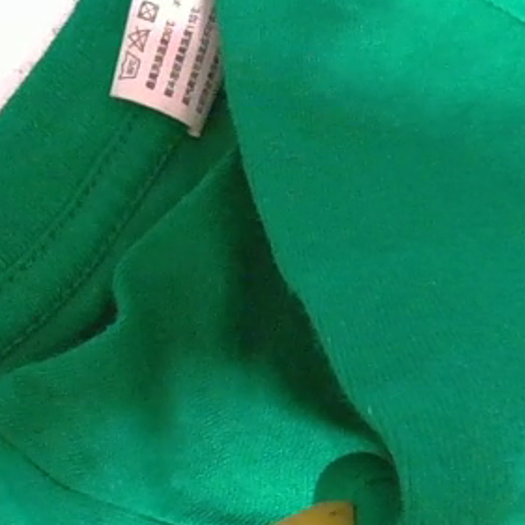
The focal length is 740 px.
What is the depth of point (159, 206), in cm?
13.4
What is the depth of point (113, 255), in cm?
13.0
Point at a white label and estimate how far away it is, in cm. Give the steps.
Pixel: (169, 64)
Endpoints: (127, 21), (219, 42)
Apparent size = sqrt((219 - 127)**2 + (42 - 21)**2) = 94 px
Real size ~ 1.7 cm
Depth = focal length * real size / apparent size = 740 * 1.7 / 94 = 13.4 cm
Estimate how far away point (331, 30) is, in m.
0.146
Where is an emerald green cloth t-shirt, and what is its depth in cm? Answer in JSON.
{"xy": [94, 363], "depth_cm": 12.6}
